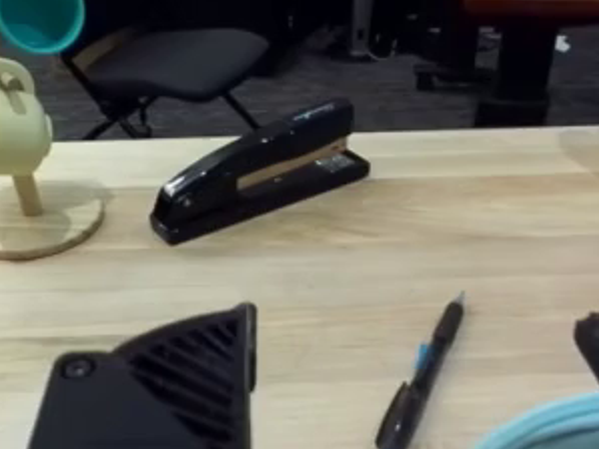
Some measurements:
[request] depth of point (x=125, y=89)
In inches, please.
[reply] It's about 74 inches away.
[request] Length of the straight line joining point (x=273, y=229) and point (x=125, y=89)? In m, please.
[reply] My estimate is 1.44 metres.
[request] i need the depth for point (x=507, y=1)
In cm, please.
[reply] The camera is 128 centimetres from point (x=507, y=1).
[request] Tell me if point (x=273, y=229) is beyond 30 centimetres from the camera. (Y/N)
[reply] Y
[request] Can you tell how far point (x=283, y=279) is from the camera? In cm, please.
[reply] Depth: 49 centimetres.
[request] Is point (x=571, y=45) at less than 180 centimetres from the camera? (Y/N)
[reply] N
